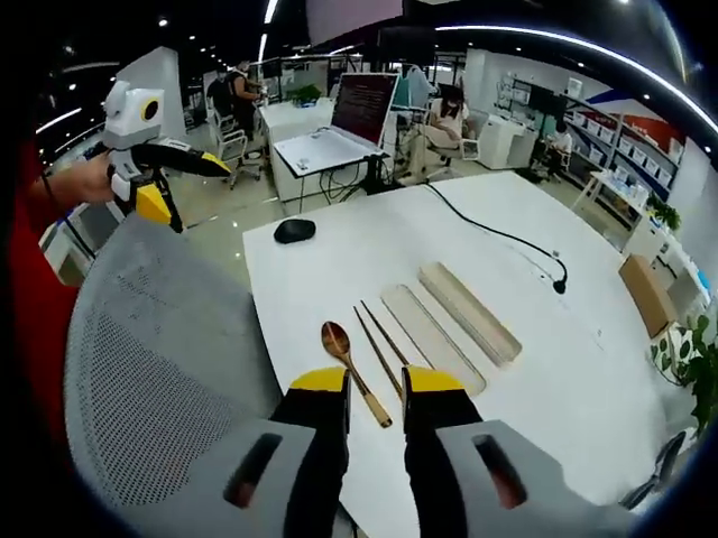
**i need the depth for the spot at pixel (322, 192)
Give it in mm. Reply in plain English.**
The spot at pixel (322, 192) is at a depth of 2355 mm.

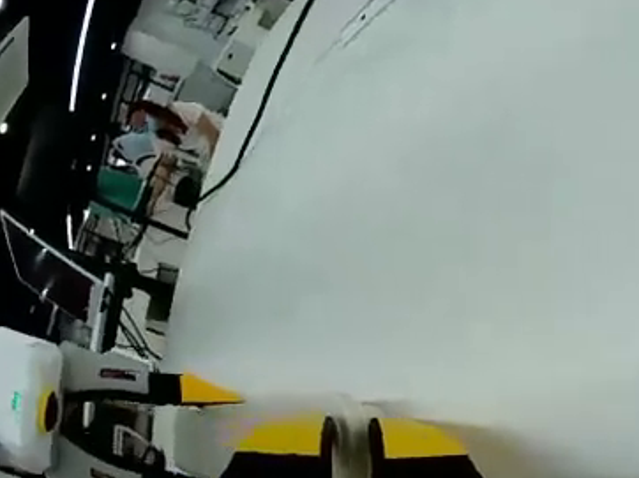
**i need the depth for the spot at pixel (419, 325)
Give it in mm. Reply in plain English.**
The spot at pixel (419, 325) is at a depth of 147 mm.

